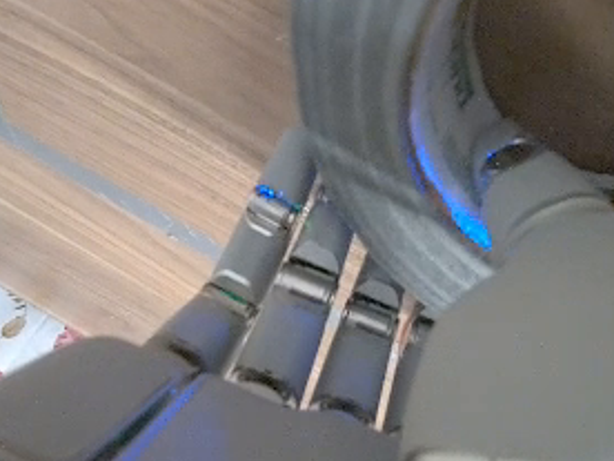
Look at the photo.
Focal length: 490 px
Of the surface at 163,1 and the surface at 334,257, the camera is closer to the surface at 334,257.
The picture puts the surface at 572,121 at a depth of 13 cm.
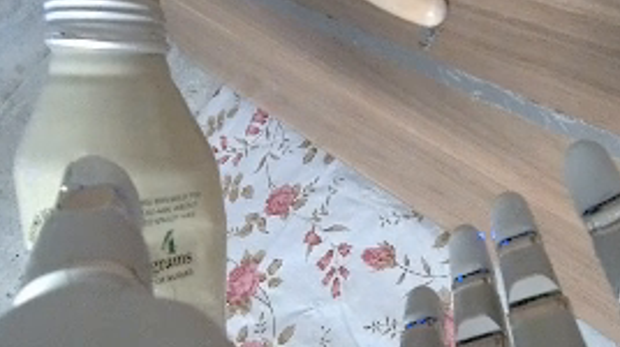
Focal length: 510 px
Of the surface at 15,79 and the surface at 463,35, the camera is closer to the surface at 463,35.
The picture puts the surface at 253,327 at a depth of 64 cm.
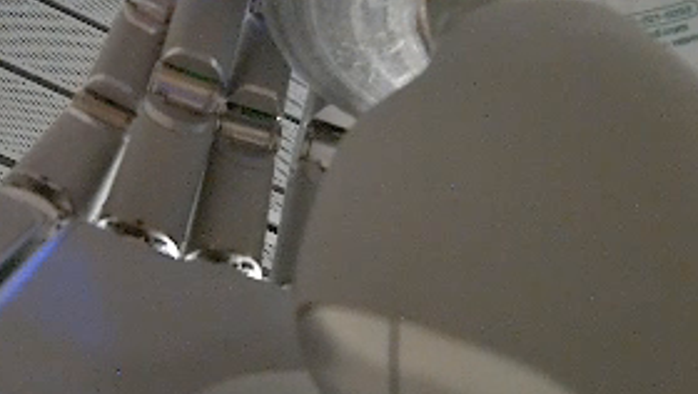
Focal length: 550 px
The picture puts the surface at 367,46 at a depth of 10 cm.
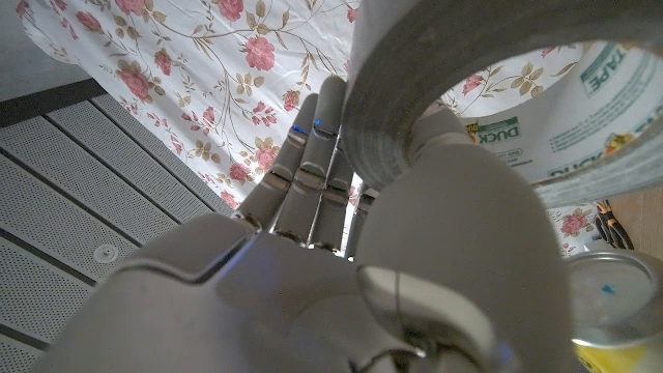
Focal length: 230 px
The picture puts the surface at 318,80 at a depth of 48 cm.
